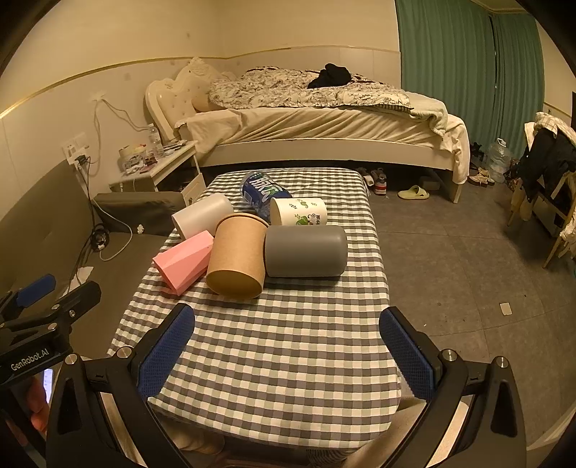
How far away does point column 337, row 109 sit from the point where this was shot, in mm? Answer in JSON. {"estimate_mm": 1072}
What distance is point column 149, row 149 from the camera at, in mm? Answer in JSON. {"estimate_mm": 1181}
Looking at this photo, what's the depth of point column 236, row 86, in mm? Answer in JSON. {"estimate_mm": 1338}
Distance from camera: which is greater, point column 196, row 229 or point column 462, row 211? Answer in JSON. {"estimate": "point column 462, row 211"}
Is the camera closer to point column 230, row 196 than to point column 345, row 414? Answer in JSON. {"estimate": false}
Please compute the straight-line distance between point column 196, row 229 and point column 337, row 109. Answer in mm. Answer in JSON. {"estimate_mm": 1113}
